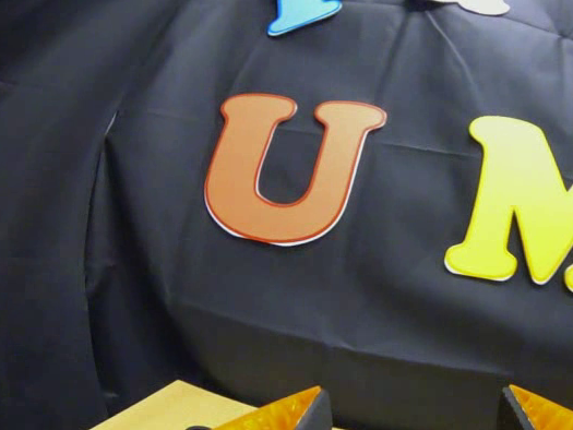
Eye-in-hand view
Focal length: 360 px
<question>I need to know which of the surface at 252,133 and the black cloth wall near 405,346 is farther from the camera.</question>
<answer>the surface at 252,133</answer>
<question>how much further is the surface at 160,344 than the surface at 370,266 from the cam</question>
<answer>6 inches</answer>
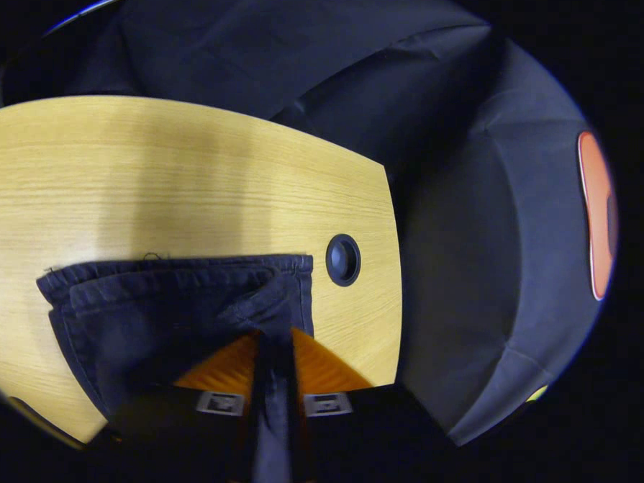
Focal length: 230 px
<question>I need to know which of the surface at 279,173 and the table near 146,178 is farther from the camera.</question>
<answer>the surface at 279,173</answer>
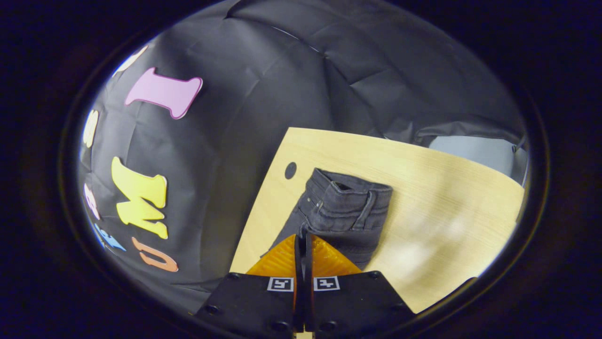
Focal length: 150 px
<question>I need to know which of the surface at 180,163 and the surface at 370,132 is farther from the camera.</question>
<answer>the surface at 370,132</answer>
